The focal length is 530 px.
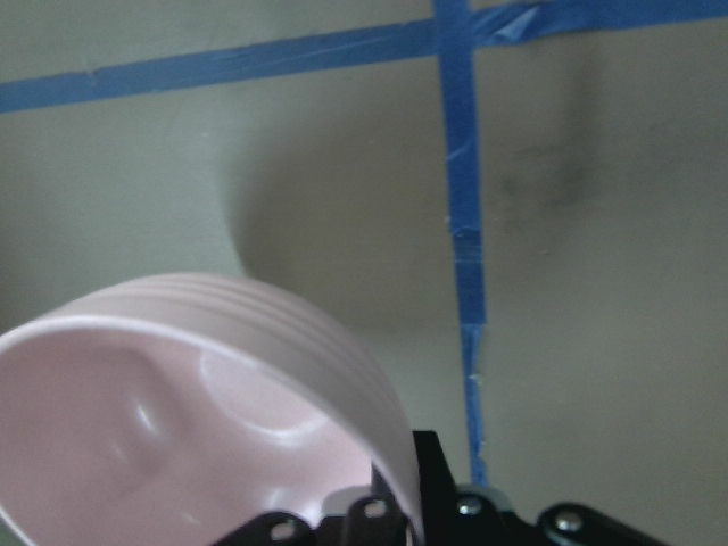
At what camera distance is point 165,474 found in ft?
0.60

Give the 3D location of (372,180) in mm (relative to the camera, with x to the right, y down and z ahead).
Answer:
(2, -31, 175)

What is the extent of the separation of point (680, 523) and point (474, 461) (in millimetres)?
94

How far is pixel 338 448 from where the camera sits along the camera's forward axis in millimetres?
181

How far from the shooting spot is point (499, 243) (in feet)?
0.58

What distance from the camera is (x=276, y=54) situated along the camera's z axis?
6.29 inches

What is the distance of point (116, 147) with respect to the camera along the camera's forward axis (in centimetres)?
18.6

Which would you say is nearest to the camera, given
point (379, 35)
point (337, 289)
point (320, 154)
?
point (379, 35)

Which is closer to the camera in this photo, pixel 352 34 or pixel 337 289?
pixel 352 34

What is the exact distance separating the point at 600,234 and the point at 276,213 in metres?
0.11

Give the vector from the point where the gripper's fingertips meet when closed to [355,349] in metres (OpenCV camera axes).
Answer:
(-0.015, -0.038, -0.023)

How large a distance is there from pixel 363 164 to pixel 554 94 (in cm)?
6.1

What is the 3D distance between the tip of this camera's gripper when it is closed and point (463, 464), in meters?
0.09

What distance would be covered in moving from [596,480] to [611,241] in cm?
11.5

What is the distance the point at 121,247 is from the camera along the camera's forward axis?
209mm

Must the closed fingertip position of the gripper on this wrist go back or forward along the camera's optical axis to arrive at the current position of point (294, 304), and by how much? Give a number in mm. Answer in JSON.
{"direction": "back", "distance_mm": 26}

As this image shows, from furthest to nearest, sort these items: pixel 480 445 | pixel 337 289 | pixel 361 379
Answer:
pixel 480 445 > pixel 337 289 > pixel 361 379

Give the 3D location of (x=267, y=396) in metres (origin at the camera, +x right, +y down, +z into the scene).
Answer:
(-0.034, 0.043, 0.186)

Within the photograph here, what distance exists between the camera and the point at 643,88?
5.74 inches

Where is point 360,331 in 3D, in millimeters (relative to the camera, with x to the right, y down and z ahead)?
(-2, 22, 208)

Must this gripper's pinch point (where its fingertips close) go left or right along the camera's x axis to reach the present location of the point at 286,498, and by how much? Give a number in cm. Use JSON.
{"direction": "left", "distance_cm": 4.1}

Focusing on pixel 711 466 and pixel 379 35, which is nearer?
pixel 379 35

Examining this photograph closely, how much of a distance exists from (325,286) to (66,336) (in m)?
0.09

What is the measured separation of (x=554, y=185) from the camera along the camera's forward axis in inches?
6.48

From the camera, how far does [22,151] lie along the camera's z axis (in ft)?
0.64

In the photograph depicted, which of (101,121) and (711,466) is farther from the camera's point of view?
(711,466)

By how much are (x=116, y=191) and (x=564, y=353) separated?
177 millimetres
